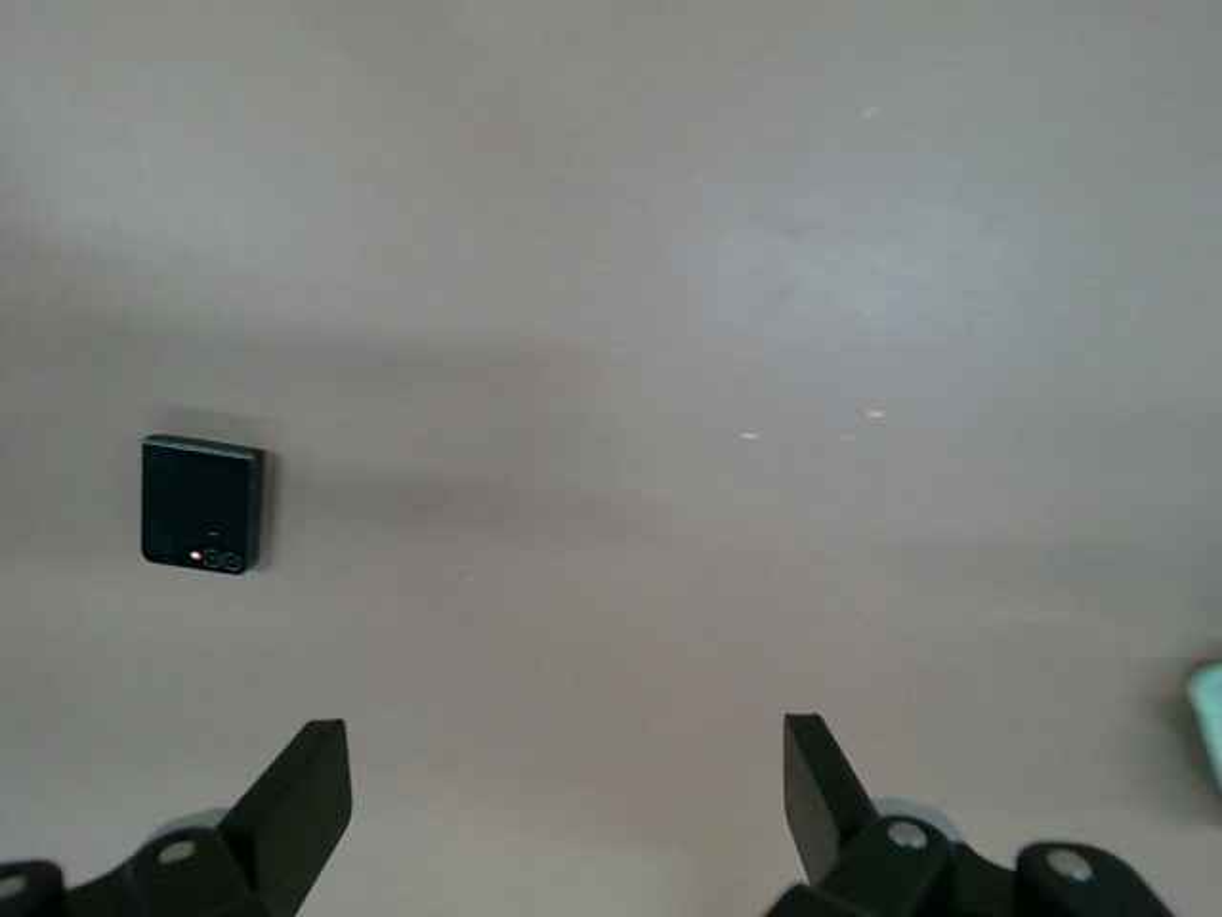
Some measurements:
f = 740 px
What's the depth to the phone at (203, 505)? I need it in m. It's about 0.465 m away.
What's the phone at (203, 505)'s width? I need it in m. Something like 0.074 m.
